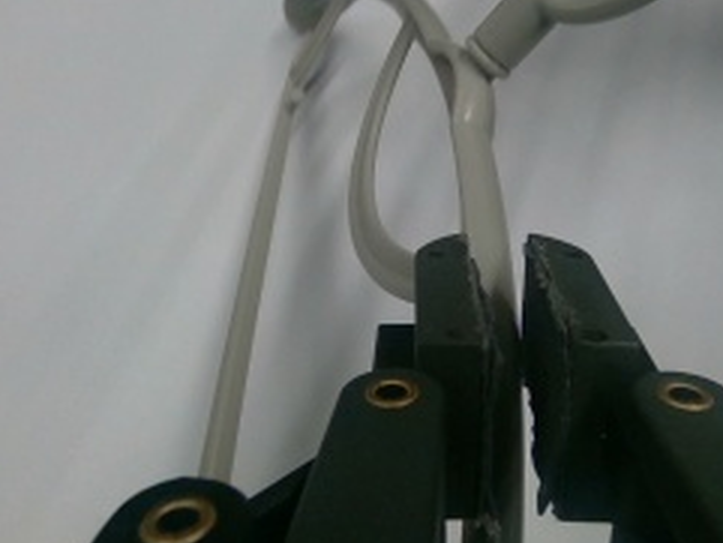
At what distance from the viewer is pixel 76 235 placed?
0.294m

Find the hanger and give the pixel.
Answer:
(472, 145)

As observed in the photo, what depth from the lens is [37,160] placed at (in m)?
0.324

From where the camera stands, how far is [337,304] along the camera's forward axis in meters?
0.259

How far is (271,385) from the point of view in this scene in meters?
0.243

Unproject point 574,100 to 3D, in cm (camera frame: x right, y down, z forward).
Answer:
(10.6, -8.5, 31.1)

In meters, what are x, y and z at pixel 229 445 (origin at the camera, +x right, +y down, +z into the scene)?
(-0.044, 0.059, 0.231)

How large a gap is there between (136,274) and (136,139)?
8.1 centimetres

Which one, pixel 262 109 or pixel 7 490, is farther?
pixel 262 109

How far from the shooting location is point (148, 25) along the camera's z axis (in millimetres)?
379

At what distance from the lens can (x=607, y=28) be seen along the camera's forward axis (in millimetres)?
341

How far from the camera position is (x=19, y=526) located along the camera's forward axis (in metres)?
0.225

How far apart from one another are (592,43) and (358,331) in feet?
0.686

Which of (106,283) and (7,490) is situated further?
(106,283)

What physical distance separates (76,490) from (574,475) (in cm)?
20.1

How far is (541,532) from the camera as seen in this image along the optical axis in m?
0.201

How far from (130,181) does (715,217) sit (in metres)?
0.260

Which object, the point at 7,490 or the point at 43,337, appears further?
the point at 43,337
